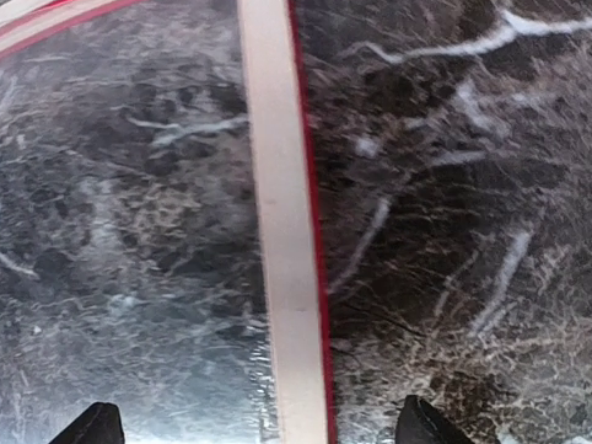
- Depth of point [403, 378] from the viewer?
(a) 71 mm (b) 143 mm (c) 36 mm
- (b) 143 mm
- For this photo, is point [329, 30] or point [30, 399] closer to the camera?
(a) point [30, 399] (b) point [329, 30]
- (b) point [329, 30]
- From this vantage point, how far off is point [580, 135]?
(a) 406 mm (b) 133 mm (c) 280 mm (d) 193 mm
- (b) 133 mm
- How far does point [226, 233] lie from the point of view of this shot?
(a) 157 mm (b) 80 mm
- (a) 157 mm
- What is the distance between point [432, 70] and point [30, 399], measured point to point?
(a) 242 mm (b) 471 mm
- (a) 242 mm
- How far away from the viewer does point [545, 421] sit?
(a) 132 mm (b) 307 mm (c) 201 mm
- (a) 132 mm
